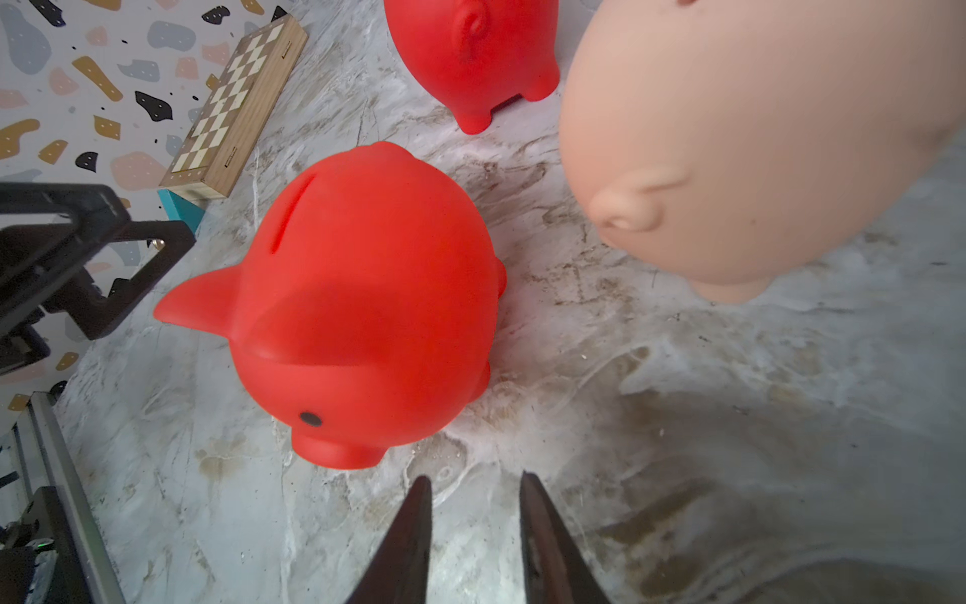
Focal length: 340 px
Query: Please say if the red piggy bank at (353,309) is on the left or right of the tool. Return JSON.
Result: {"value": "left"}
Query: so is the peach-pink piggy bank at (756,120) left of the tool tip or what
Return JSON.
Result: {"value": false}
Query: The red piggy bank at (353,309) — depth, in centimeters? Roughly is fine. Return JSON.
Result: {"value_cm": 10}
Query: Which way in the onboard image, up or down, gets the tool pointing at the peach-pink piggy bank at (756,120)? Return JSON.
Result: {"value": "up"}
